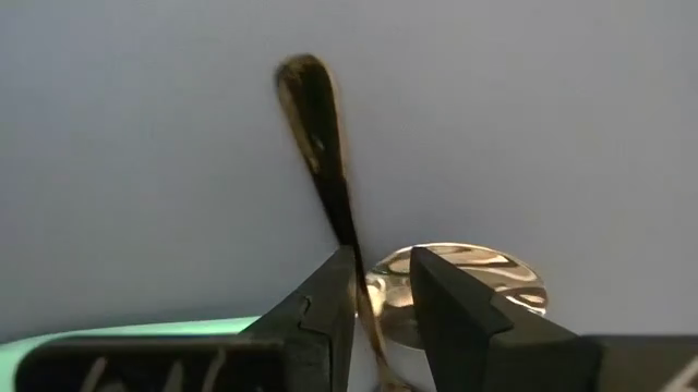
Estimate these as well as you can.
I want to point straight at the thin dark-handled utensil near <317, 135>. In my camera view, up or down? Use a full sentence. To face the thin dark-handled utensil near <317, 135> head-on, the arm should shift in its camera frame up.
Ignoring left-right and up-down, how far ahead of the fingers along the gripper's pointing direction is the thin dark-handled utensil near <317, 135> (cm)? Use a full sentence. Along the gripper's pointing direction, the thin dark-handled utensil near <317, 135> lies ahead of the fingertips by 1.5cm.
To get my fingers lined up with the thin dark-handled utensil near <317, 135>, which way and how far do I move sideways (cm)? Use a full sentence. The horizontal offset in the image from the tool tip to the thin dark-handled utensil near <317, 135> is 2.1cm left.
